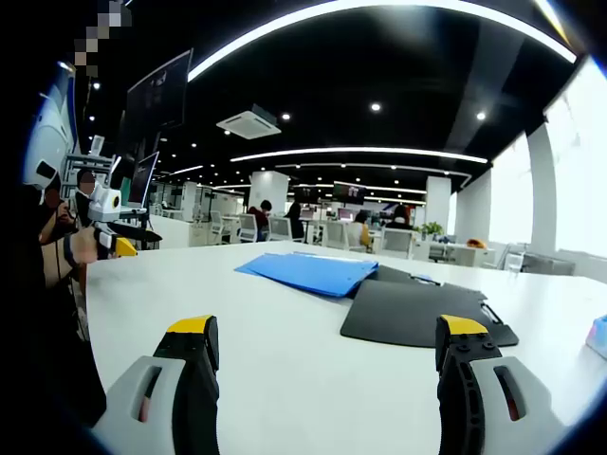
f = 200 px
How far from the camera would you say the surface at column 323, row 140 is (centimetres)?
The distance between the lens and the surface at column 323, row 140 is 459 centimetres.
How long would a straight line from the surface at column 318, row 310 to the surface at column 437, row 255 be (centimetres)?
The surface at column 437, row 255 lies at a distance from the surface at column 318, row 310 of about 365 centimetres.
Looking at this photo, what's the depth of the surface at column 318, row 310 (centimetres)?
The surface at column 318, row 310 is at a depth of 36 centimetres.
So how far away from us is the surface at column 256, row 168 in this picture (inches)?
The z-distance from the camera to the surface at column 256, row 168 is 239 inches.
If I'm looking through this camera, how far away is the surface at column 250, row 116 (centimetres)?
In this image, the depth of the surface at column 250, row 116 is roughly 309 centimetres.
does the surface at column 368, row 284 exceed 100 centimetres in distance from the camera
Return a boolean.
false
